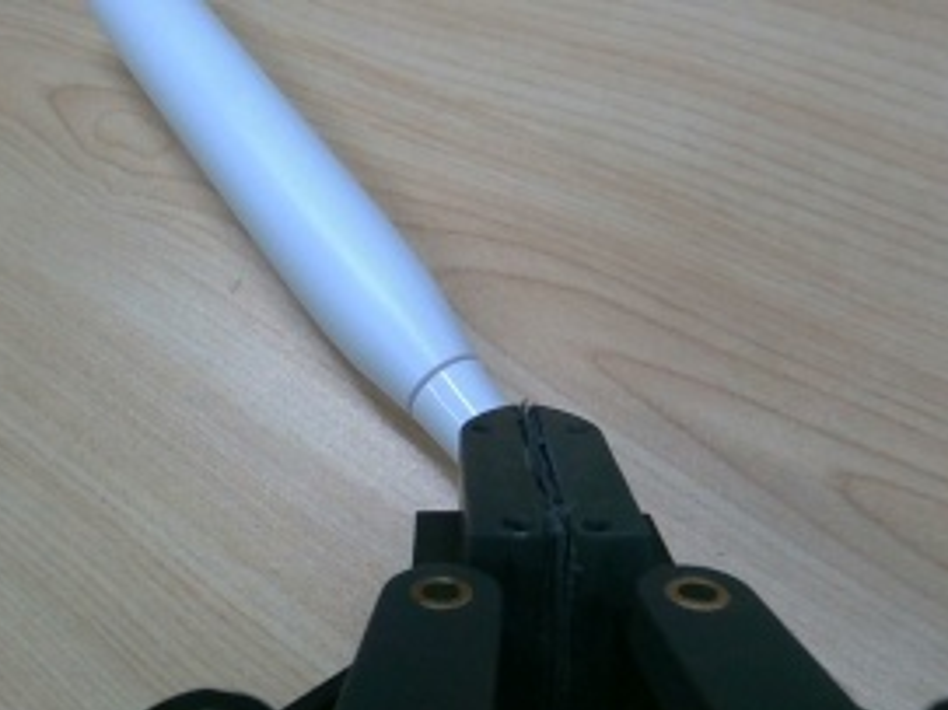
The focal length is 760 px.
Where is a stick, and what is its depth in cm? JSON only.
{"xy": [281, 176], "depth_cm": 15.8}
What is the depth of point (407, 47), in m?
0.195
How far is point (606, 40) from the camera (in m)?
0.187
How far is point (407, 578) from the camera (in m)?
0.074
